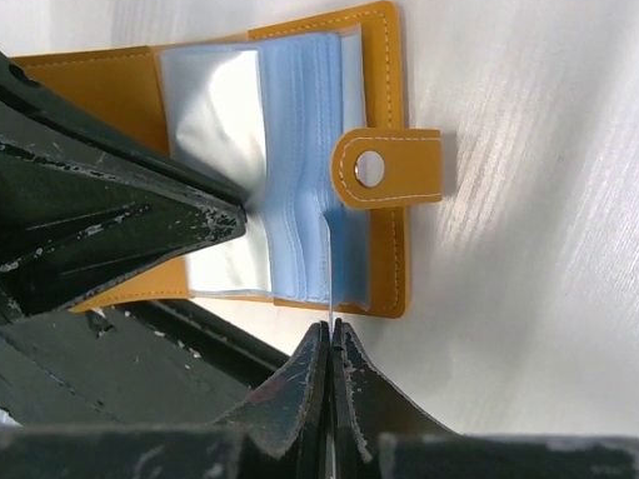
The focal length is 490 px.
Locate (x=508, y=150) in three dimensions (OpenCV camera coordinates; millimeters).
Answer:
(57, -27, 146)

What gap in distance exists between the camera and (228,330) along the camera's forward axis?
0.221 metres

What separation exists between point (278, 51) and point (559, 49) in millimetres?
89

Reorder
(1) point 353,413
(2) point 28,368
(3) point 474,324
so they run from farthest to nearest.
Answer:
1. (2) point 28,368
2. (3) point 474,324
3. (1) point 353,413

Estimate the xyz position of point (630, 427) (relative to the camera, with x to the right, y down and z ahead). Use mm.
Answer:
(95, 57, 141)

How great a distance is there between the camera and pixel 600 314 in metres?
0.140

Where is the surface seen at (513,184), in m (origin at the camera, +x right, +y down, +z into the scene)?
(0.059, -0.017, 0.147)

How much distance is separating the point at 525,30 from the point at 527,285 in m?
0.075

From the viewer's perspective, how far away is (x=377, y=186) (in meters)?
0.130

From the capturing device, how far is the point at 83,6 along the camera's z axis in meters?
0.227

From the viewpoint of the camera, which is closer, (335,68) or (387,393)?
(387,393)

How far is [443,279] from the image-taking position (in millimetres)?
163

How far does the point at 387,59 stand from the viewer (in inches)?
6.21

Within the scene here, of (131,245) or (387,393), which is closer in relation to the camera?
(387,393)

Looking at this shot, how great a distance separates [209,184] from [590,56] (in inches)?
4.95

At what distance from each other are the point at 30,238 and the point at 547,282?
0.161 m

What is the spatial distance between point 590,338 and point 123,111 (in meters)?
0.185

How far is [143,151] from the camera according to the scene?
167 mm

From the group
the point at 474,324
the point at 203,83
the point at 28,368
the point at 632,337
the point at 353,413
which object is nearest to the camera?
the point at 353,413

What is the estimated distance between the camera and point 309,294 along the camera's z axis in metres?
0.181

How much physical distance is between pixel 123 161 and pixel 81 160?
1.4 centimetres

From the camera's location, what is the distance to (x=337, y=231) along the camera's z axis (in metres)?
0.170

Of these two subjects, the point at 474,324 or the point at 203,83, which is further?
the point at 203,83
